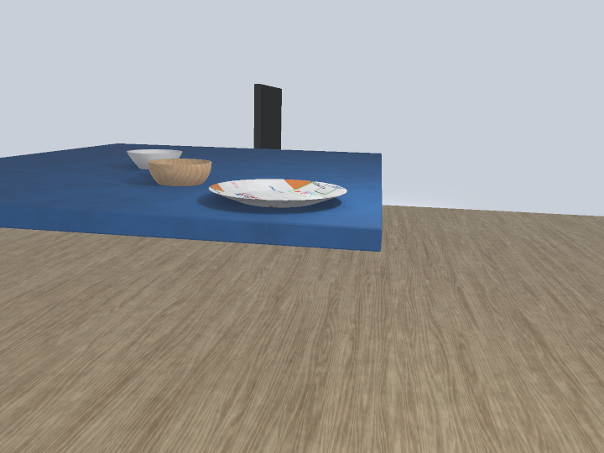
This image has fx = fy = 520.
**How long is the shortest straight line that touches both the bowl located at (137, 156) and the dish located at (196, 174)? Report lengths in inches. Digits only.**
5

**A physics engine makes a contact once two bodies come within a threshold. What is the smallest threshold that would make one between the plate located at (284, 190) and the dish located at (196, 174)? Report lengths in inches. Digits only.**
3

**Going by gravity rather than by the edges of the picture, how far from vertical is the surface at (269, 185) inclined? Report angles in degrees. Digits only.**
70

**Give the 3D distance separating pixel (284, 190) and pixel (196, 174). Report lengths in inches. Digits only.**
6

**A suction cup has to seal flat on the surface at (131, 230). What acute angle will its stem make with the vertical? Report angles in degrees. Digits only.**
89

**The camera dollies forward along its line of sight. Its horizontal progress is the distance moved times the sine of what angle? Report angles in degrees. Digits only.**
77

